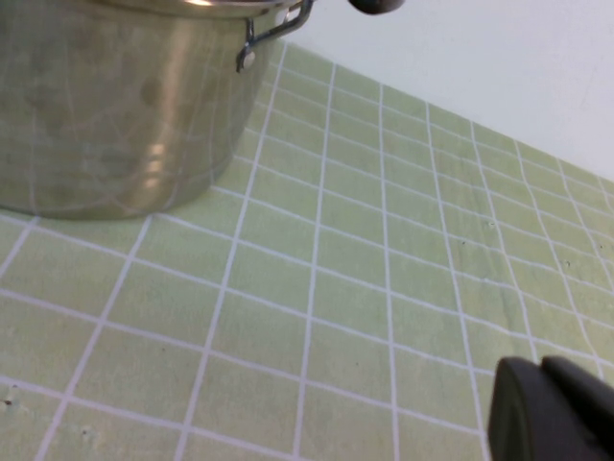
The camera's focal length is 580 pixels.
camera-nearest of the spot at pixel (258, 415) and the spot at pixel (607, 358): spot at pixel (258, 415)
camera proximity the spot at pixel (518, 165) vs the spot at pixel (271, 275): spot at pixel (271, 275)
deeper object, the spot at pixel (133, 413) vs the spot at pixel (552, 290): spot at pixel (552, 290)
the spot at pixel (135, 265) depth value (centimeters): 29
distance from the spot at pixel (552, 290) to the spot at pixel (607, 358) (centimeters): 6
